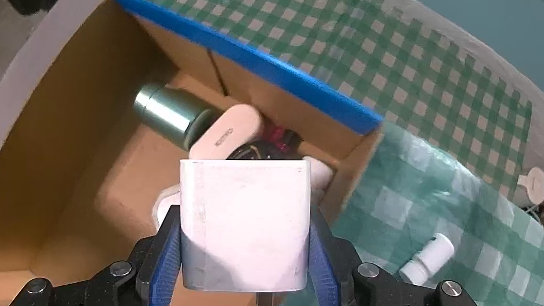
Seen from the camera, does reaching the white rectangular block at x=244, y=213 from its right put the hand between the small white bottle at x=429, y=260 and the white rectangular block at x=244, y=213? Format: JSON Answer: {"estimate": "yes"}
Suppose someone rolled the white rectangular block at x=244, y=213 directly at the small white bottle at x=429, y=260. Would it head toward the right or left of the photo? Format: JSON Answer: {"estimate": "right"}
